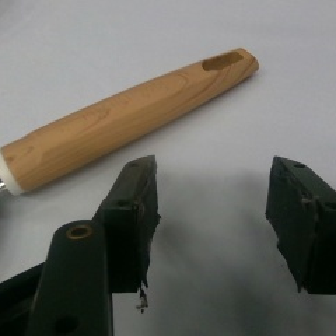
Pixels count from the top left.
- would the wooden handle @ 125,119 be more than 32 mm across
Answer yes or no.
- No
- longest dimension the wooden handle @ 125,119
No need to be exact. Tell me briefly.
- Based on the photo, the length of the wooden handle @ 125,119 is estimated at 127 mm.
